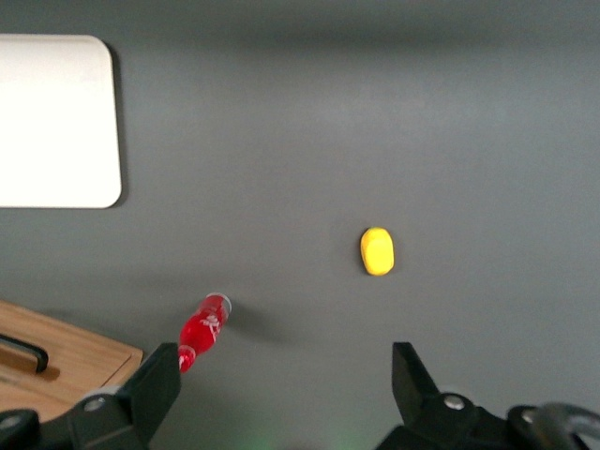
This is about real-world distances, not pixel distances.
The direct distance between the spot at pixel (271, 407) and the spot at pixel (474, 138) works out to 598 mm.
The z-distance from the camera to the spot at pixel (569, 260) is 625 mm.
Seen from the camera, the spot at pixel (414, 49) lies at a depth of 562 mm.
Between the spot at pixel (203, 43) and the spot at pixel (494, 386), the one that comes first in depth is the spot at pixel (203, 43).
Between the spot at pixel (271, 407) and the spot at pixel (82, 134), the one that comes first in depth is the spot at pixel (82, 134).
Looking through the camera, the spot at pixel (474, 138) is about 587 mm away.
